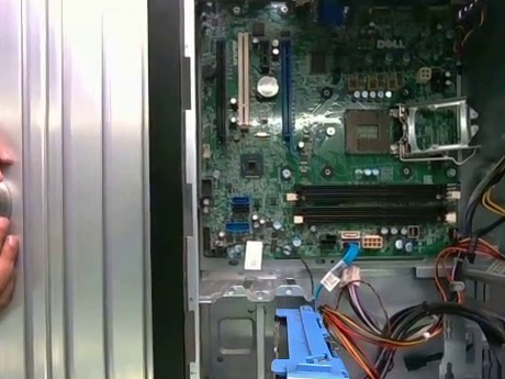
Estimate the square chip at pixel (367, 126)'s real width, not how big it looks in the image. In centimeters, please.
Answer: 4 cm
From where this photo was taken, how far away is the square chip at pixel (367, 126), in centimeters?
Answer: 41 cm
